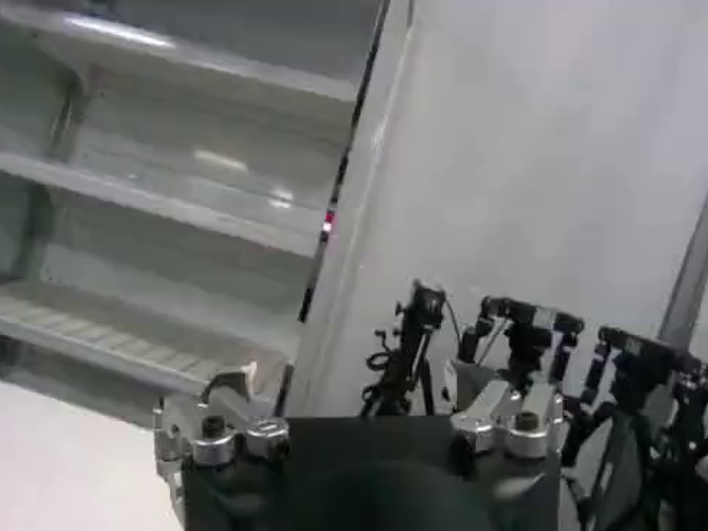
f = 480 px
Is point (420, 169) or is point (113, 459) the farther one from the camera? Point (420, 169).
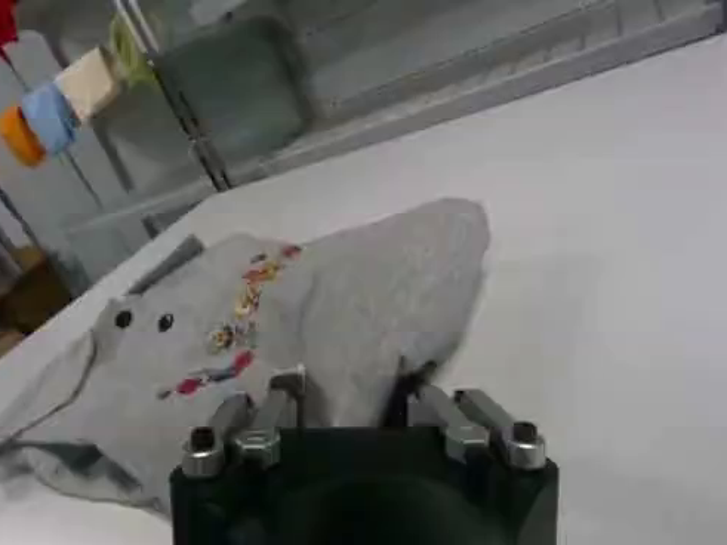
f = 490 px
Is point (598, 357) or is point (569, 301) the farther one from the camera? Point (569, 301).
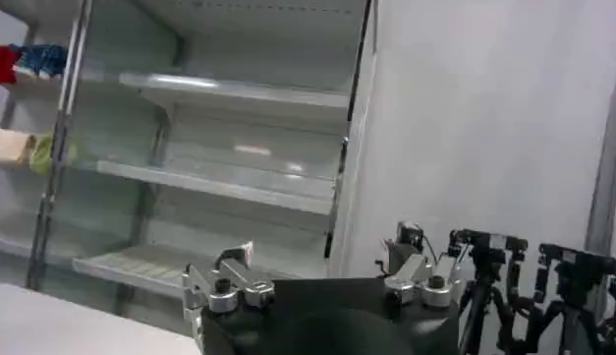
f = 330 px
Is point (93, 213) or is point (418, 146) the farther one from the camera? Point (418, 146).
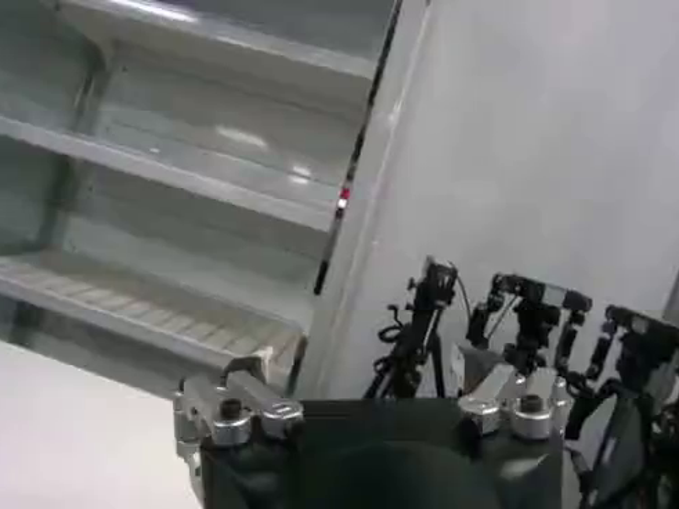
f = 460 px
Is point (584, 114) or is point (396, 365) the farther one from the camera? Point (584, 114).
